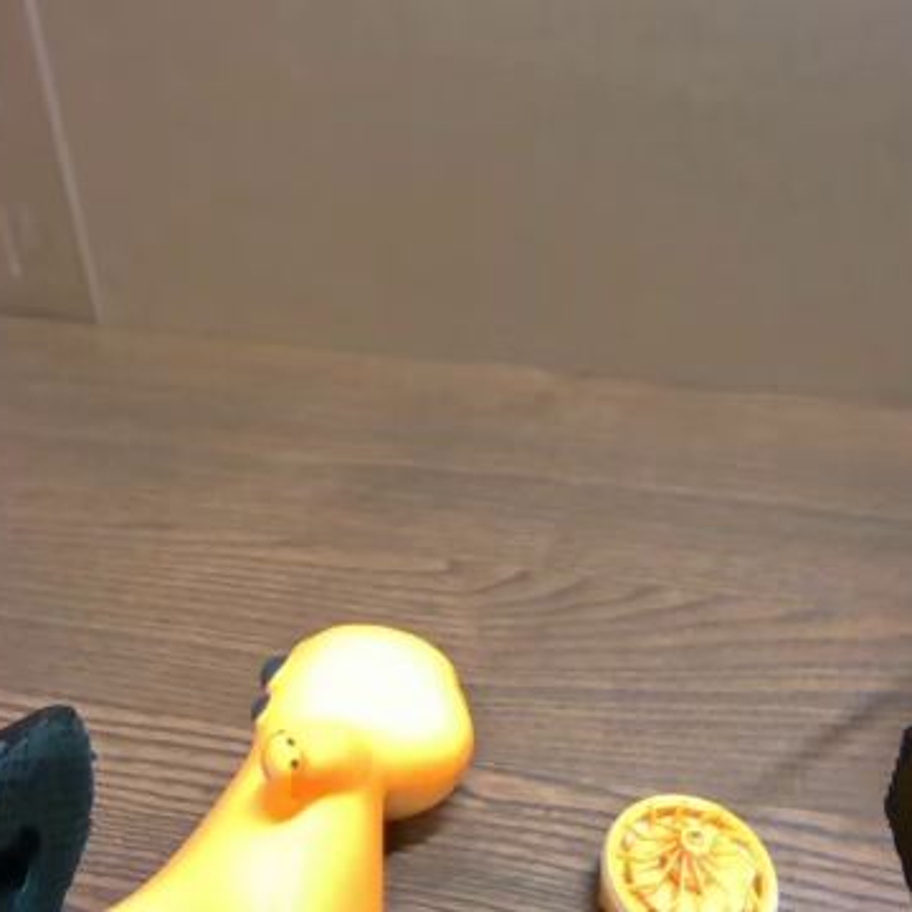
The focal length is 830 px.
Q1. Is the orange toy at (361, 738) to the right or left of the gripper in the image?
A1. left

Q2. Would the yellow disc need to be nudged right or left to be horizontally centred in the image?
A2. left

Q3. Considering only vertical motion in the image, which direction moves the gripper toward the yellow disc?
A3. down

